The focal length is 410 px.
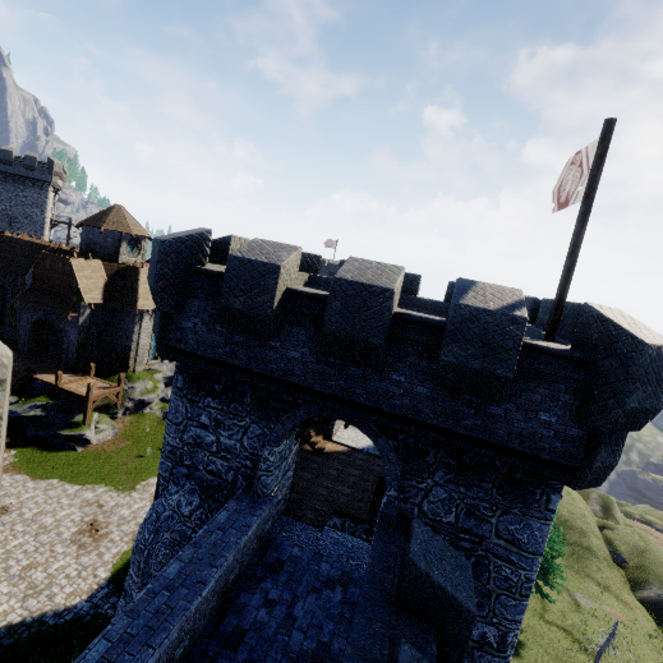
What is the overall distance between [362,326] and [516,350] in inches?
117

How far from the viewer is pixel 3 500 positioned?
22569 millimetres

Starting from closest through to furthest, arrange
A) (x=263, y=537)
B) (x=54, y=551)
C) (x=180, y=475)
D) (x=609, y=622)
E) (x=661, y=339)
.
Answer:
(x=661, y=339), (x=263, y=537), (x=180, y=475), (x=54, y=551), (x=609, y=622)

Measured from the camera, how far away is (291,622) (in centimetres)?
866

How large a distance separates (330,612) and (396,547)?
6.63 feet

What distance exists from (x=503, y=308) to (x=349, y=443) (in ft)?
40.1

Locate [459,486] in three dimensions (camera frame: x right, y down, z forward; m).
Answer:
(2.84, 3.45, 9.59)

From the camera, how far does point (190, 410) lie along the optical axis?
11151mm

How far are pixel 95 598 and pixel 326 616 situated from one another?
1571cm

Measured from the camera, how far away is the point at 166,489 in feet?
37.8

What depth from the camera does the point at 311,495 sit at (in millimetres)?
14093

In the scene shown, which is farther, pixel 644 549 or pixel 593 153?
pixel 644 549

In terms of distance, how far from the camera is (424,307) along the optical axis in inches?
731

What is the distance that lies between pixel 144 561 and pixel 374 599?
6950mm

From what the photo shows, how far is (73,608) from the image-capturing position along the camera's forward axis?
17924 mm

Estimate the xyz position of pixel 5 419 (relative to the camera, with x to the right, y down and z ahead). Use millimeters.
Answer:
(-706, 191, 849)

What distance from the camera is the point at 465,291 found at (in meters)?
8.63

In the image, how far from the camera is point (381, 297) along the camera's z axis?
8.52 meters

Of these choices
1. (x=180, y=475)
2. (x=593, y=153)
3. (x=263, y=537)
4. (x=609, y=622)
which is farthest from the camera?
(x=609, y=622)

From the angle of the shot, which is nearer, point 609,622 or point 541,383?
point 541,383

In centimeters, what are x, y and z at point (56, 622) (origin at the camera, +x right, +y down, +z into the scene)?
(-1166, 1231, 1716)

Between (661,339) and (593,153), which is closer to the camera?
(661,339)

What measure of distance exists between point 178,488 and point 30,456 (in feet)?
73.3
